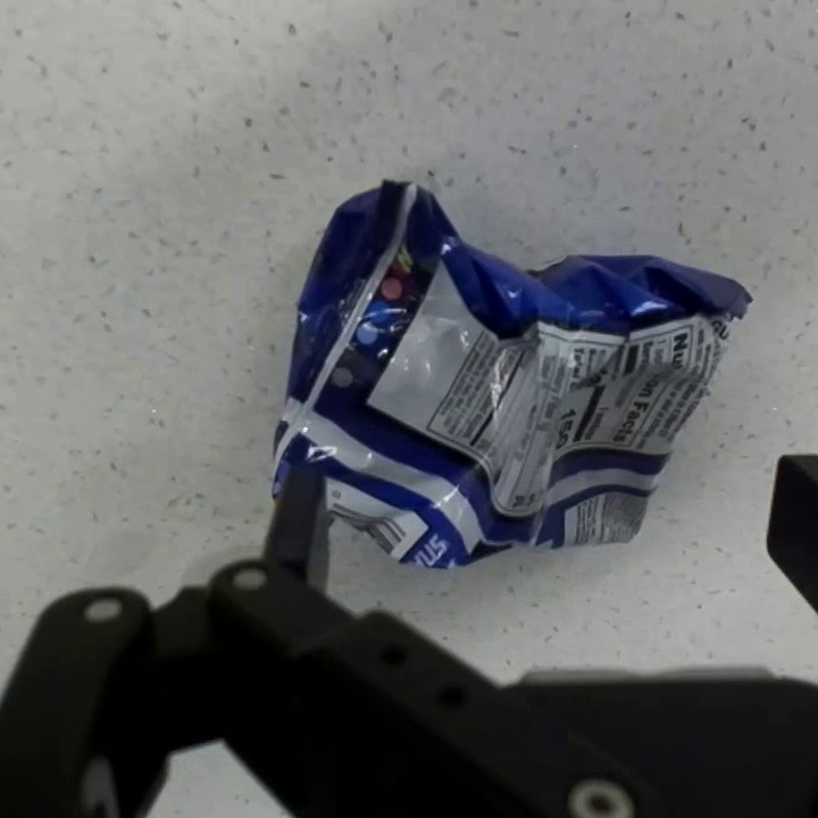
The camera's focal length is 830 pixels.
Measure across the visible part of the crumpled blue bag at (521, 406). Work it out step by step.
Actual span ≈ 10.3 cm
Endpoints: (295, 339), (671, 451)
Span in pixels = √((671 - 295)² + (451 - 339)²) = 392 px
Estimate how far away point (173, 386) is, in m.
0.26
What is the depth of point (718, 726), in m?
0.09
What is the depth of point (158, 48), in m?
0.21
